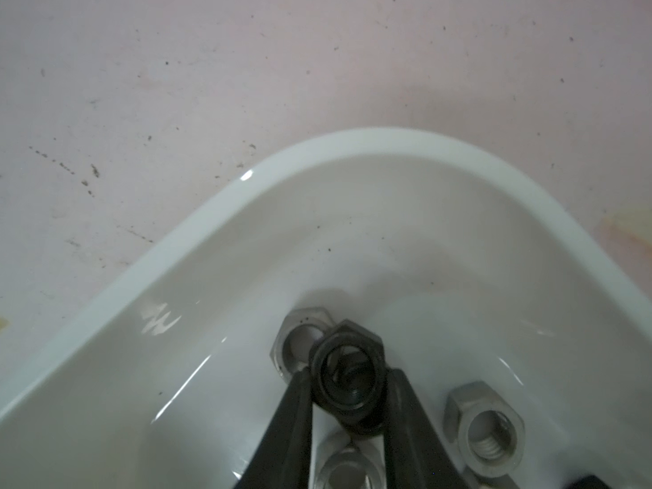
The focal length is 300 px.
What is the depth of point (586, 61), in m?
0.140
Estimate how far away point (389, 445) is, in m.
0.075
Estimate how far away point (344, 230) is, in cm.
12.1
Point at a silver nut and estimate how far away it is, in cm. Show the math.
Pixel: (484, 426)
Edge pixels: (459, 451), (508, 405)
Size in pixels = √((508 − 459)² + (451 − 405)²) = 67 px
True size ≈ 2.3 cm
Depth = focal length × true size / size in pixels = 300 × 2.3 / 67 = 10.3 cm
